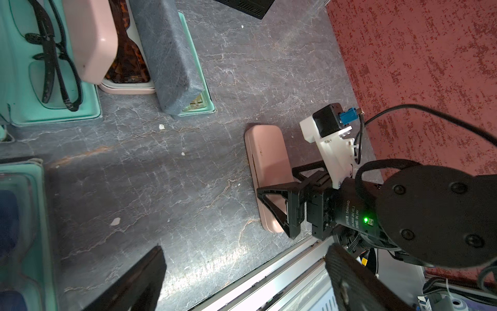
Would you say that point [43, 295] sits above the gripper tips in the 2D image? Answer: No.
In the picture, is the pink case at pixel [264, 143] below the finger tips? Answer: No.
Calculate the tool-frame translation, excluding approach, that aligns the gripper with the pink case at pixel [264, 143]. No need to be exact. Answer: Right by 3 centimeters and down by 3 centimeters.
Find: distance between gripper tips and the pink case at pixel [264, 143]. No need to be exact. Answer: About 21 centimeters.
